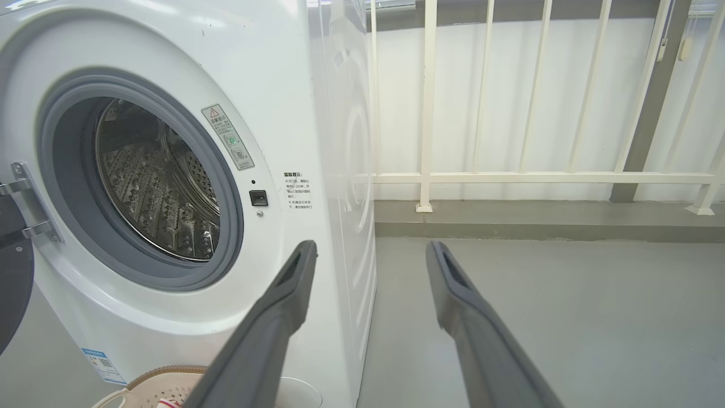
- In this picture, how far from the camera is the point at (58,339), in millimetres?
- Approximately 745 millimetres.
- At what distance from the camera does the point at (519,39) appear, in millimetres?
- 1010 millimetres, roughly.
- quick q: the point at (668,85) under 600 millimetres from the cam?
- No.
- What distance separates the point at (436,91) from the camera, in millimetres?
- Looks like 1117 millimetres.
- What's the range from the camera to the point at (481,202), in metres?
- About 1.331 metres from the camera.
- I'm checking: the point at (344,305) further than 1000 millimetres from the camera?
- No.
